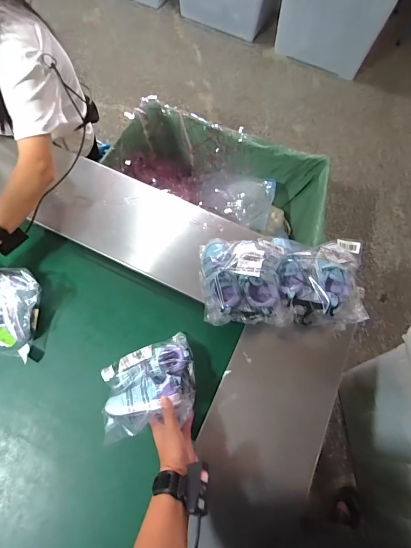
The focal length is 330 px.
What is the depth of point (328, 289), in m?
0.691
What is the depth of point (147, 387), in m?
0.628
